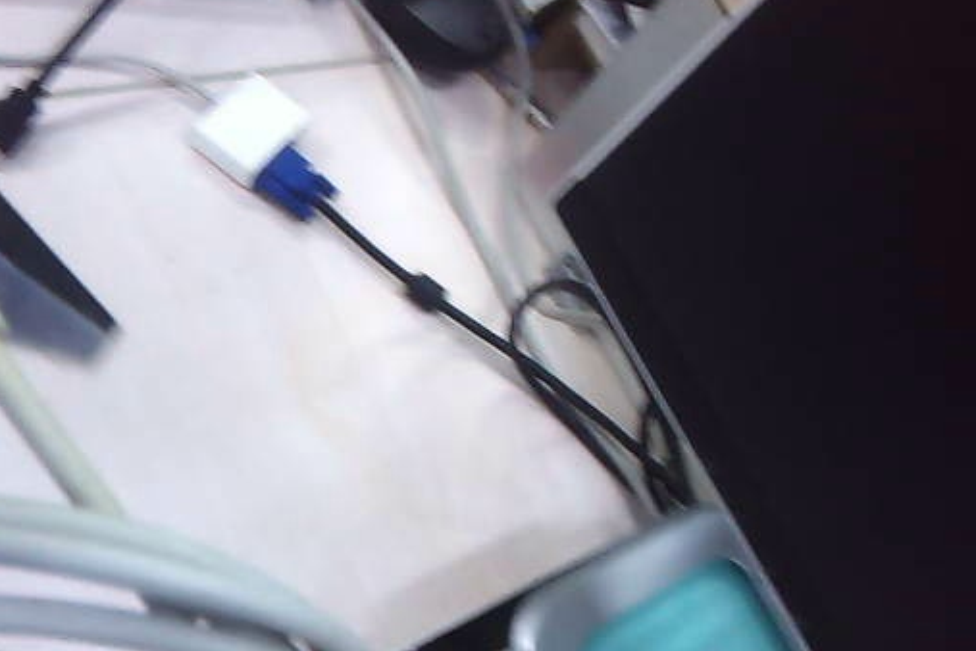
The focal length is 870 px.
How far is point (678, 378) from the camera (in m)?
0.278
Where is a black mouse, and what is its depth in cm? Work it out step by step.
Pixel: (443, 18)
Edges: (380, 23), (503, 23)
Apparent size = 503 − 380 = 123 px
Real size ≈ 7.6 cm
Distance = focal length × real size / apparent size = 870 × 7.6 / 123 = 53.8 cm
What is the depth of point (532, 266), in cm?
53.7
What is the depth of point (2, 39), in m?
0.446
